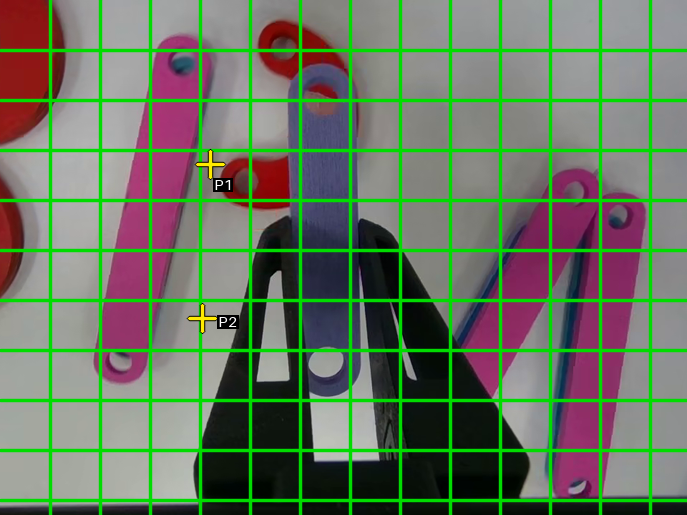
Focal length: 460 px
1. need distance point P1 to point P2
0.060 metres
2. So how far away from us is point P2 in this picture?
0.178 metres
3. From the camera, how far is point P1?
0.171 metres
